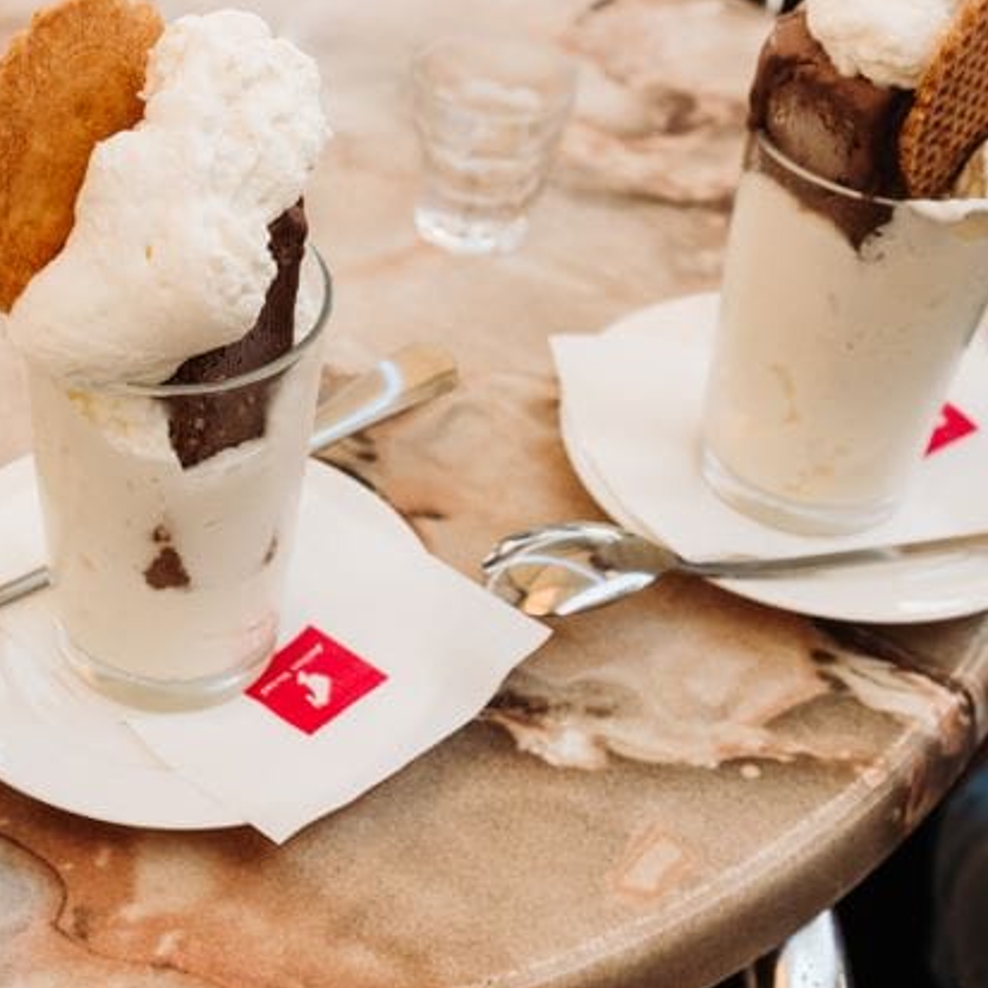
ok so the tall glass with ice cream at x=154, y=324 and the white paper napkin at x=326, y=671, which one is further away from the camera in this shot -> white paper napkin
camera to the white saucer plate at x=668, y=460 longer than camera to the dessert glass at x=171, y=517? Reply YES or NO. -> YES
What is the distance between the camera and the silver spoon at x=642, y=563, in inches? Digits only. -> 23.0
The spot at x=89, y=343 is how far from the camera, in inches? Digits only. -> 19.0
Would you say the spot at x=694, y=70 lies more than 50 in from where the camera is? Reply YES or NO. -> NO
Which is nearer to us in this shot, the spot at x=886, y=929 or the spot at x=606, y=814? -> spot at x=606, y=814
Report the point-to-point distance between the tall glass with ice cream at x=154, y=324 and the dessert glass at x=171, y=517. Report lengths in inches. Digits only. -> 2.1
